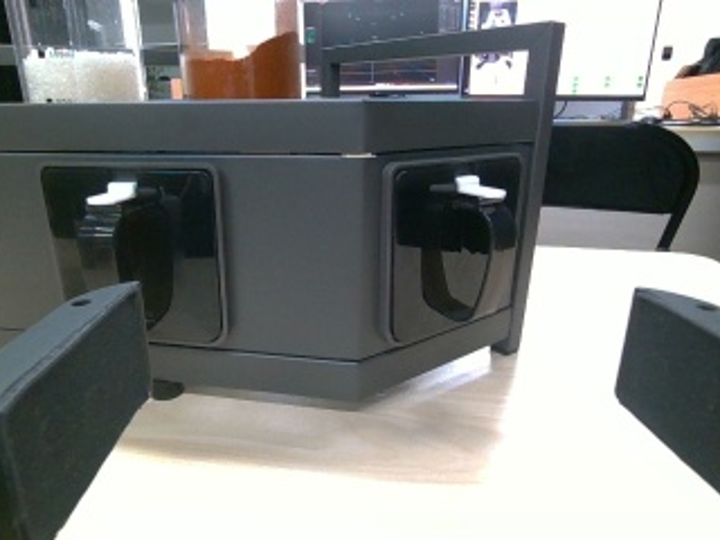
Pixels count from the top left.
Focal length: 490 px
If you measured from the camera, would the surface at (489,167) or the surface at (345,106) be closer? Reply in plain English. -> Checking the surface at (489,167) against the surface at (345,106), the one with less depth is the surface at (345,106).
What depth would a depth sensor at the camera report for the surface at (325,174)? Reply in plain English. -> In camera coordinates, the surface at (325,174) has a depth of 6.7 inches.
Tell me the distance from the camera to the surface at (259,392). Reply in plain English. -> The distance between the lens and the surface at (259,392) is 8.6 inches.
What's the length of the vector from the surface at (325,174) to the surface at (57,205)? Reply in plain English. -> distance from the surface at (325,174) to the surface at (57,205) is roughly 4.3 inches
Depth estimate for the surface at (57,205), please. Reply in plain English. -> Measured from the camera, the surface at (57,205) is 7.3 inches away.
At what distance from the camera does the surface at (169,496) appear? Reply in plain English. -> From where the picture was taken, the surface at (169,496) is about 6.1 inches away.
The surface at (156,221) is how far from the camera? Reply in plain English. -> The distance between the camera and the surface at (156,221) comes out to 7.0 inches.
Estimate the true distance between the surface at (259,392) and the surface at (169,496). Reply in plain English. -> The segment joining the surface at (259,392) and the surface at (169,496) has a length of 2.6 inches.
